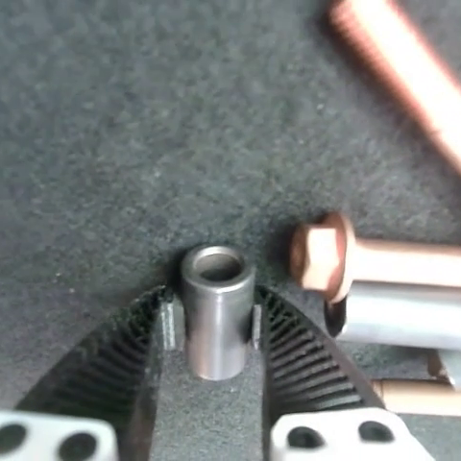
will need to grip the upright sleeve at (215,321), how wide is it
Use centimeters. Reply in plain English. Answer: The upright sleeve at (215,321) measures 2 centimeters across.
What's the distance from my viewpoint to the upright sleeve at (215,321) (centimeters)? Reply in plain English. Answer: The camera is separated from the upright sleeve at (215,321) by 11 centimeters.
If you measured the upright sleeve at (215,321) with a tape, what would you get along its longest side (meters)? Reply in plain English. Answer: In the real world, the longest dimension of the upright sleeve at (215,321) is about 0.04 meters.
